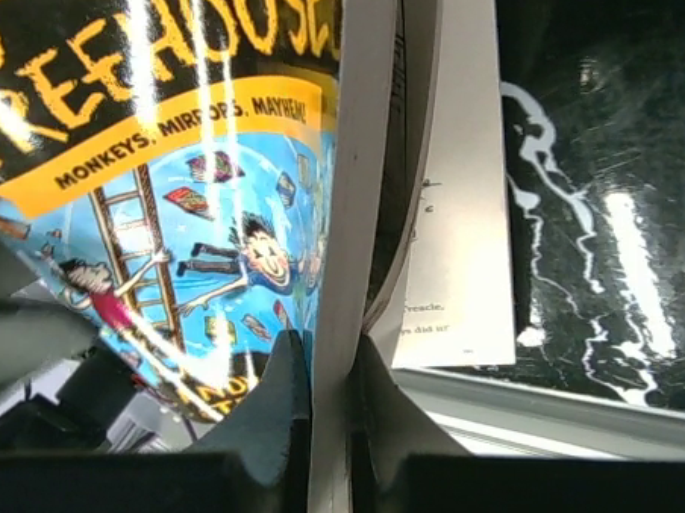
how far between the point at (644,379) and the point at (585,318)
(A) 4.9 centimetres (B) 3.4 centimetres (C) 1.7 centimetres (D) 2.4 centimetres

B

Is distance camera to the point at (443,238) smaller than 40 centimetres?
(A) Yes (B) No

A

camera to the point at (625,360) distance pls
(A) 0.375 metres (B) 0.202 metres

B

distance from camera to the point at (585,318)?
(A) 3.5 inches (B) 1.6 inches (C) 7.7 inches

C

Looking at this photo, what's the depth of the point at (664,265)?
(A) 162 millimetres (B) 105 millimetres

A

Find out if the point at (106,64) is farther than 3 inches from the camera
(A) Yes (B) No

A

